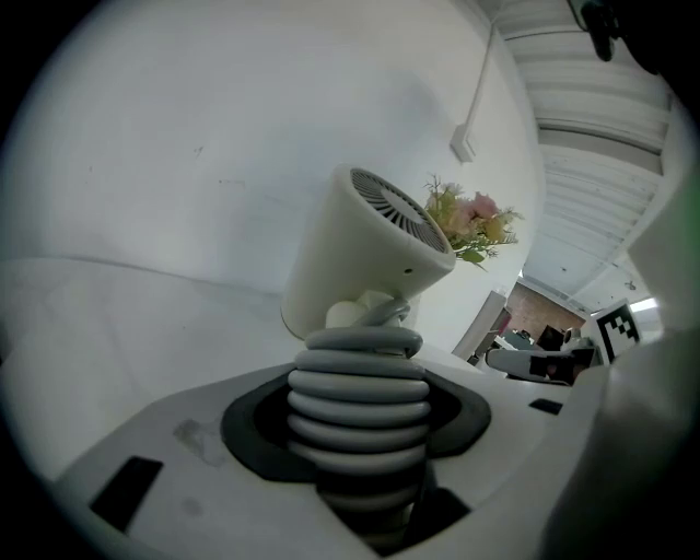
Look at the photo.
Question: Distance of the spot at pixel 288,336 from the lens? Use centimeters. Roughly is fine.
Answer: around 23cm

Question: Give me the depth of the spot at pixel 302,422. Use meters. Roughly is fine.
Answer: around 0.06m

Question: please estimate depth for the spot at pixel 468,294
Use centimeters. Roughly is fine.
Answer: around 78cm

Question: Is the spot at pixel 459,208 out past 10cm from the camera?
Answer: yep

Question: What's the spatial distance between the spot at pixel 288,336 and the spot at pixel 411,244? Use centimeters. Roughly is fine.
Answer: around 22cm

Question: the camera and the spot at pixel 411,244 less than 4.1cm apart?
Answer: nope

